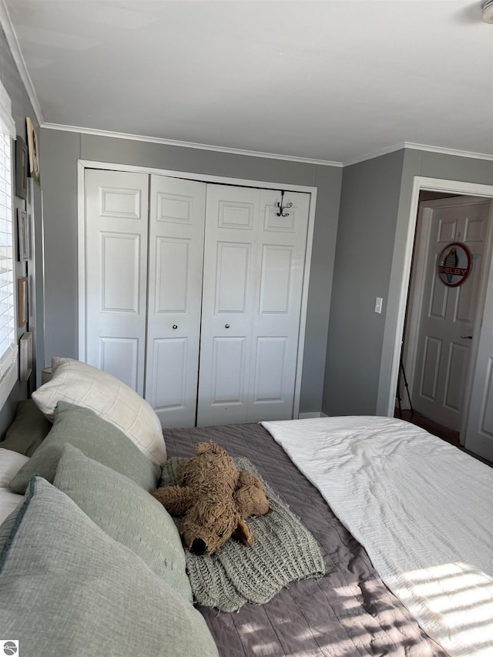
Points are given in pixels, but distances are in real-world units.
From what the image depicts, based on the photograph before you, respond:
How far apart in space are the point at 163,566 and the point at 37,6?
6.18 feet

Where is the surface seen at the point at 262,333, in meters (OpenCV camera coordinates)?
(0.14, 0.04, 3.95)

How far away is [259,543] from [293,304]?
2.81 m

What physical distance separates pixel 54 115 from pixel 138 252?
1.06 metres

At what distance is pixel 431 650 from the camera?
1033mm

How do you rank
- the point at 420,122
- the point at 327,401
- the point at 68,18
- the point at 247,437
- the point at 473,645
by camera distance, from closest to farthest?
the point at 473,645 < the point at 68,18 < the point at 247,437 < the point at 420,122 < the point at 327,401

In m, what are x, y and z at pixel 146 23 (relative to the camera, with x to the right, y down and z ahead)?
(-0.38, -1.15, 1.68)

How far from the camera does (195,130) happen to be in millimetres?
3090

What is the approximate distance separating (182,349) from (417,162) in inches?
89.4

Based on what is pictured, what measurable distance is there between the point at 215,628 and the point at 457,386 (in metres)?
3.74

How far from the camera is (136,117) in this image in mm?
2854

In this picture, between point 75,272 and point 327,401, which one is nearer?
point 75,272

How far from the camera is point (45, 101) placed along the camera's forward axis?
262cm

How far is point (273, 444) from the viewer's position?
2.14 m

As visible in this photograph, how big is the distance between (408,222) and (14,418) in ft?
9.04

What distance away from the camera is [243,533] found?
4.38 ft

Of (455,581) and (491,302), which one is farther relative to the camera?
(491,302)

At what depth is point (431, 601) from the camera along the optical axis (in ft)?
3.85

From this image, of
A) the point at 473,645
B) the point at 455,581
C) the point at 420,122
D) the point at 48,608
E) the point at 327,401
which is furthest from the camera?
the point at 327,401

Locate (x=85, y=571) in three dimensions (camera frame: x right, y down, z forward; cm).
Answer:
(-26, 40, 73)

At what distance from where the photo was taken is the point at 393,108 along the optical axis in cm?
244

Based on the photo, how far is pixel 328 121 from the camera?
8.87 feet

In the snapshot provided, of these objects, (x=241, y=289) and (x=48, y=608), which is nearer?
(x=48, y=608)
